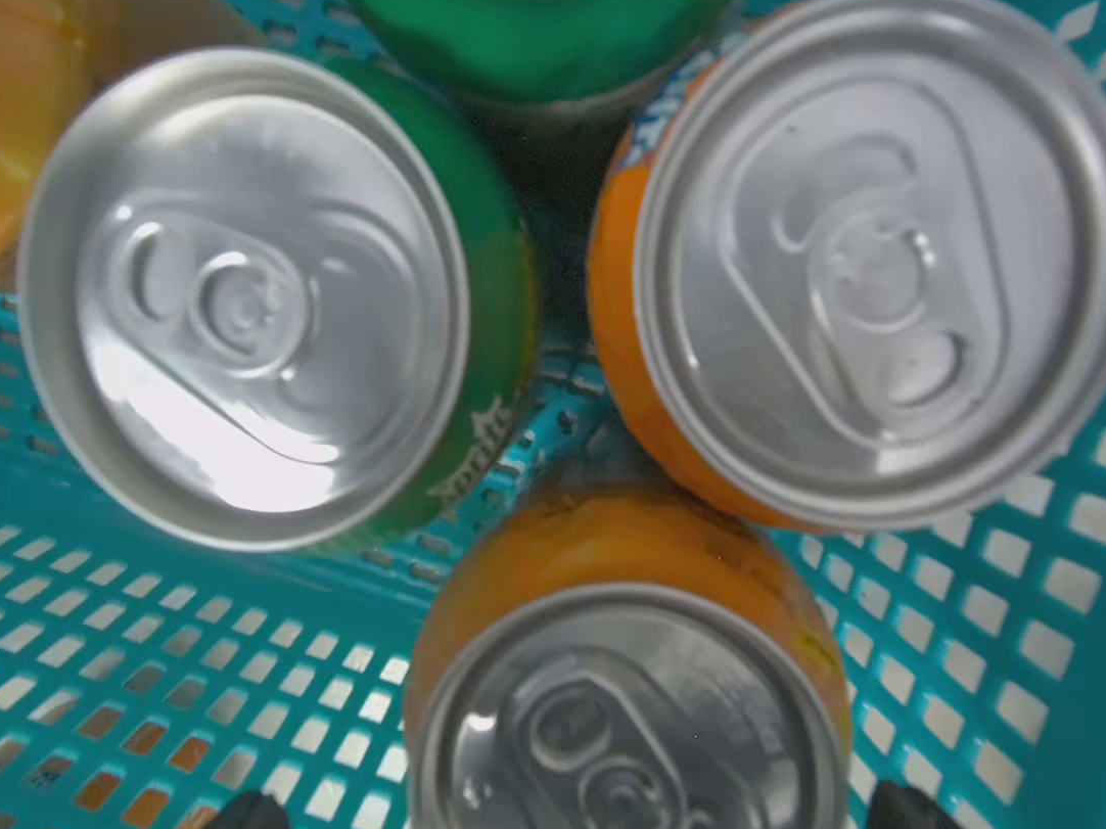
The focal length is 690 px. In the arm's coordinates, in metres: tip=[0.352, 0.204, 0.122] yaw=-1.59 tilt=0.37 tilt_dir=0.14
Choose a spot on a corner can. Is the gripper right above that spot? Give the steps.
Corner can: pixel (634, 779)
Going straight down, the gripper lands at: (585, 799)
Offset right in the picture ≈ 0.006 m
Offset up in the picture ≈ 0.011 m
Picture right, in the arm's axes = (cos(yaw), sin(yaw)) = (cos(-1.59), sin(-1.59)) = (-0.019, -1.000)
Picture up, in the arm's axes = (-sin(yaw), cos(yaw)) = (1.000, -0.019)
Move = offset right × picture right + offset up × picture up = 0.006 × (-0.019, -1.000) + 0.011 × (1.000, -0.019) = (0.011, -0.006) m
New position = tip + move = (0.352, 0.204) + (0.011, -0.006) = (0.363, 0.198) m
Distance to move = √(0.011² + (-0.006)²) = 0.013 m
Lined up (within 0.02 m)? 0.013 < 0.02, so yes
